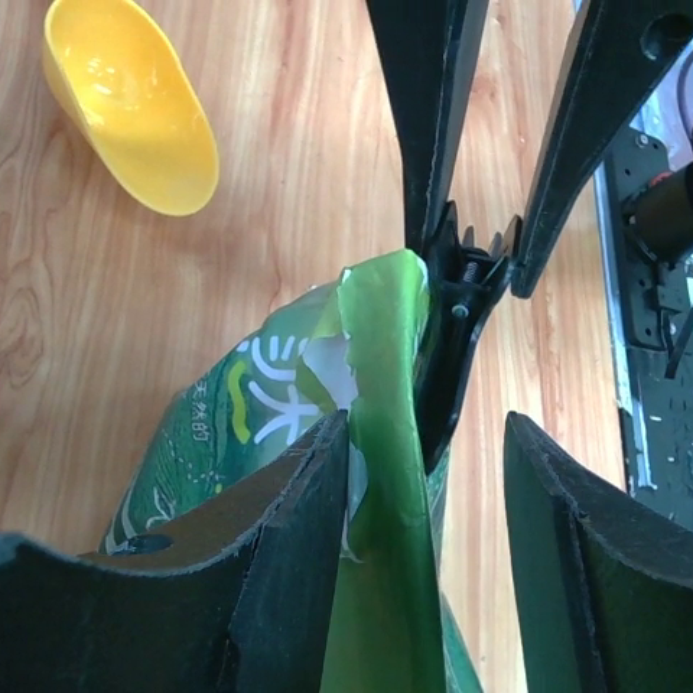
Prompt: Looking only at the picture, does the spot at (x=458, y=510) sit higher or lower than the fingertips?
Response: Lower.

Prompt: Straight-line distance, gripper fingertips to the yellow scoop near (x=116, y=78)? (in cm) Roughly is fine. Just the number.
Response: 27

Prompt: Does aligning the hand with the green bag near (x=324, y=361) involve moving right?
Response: Nope.

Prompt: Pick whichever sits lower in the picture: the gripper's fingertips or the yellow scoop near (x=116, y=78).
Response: The gripper's fingertips.

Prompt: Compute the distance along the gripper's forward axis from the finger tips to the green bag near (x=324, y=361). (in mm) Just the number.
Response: 24

